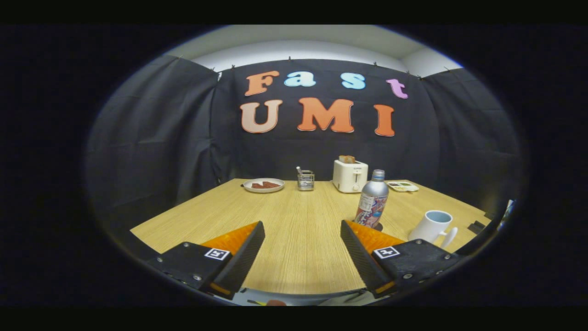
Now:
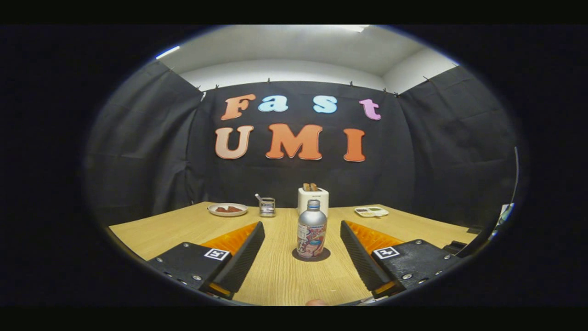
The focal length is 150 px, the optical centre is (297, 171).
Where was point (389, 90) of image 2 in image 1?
[412, 73]
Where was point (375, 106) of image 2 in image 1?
[402, 86]
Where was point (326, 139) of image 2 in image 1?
[357, 114]
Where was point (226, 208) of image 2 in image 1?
[261, 183]
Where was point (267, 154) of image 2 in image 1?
[299, 127]
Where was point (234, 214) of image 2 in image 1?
[271, 190]
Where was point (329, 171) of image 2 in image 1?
[362, 144]
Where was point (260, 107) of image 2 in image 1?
[286, 83]
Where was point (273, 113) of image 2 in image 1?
[300, 88]
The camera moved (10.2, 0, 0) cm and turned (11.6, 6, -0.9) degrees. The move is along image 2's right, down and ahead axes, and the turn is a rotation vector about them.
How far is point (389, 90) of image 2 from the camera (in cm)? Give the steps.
Same point in image 1: (412, 73)
Lens distortion: too large to triangulate
Depth by eye ≈ 103.1 cm
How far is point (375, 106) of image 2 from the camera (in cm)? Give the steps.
Same point in image 1: (402, 86)
Lens distortion: too large to triangulate
Depth by eye ≈ 86.8 cm
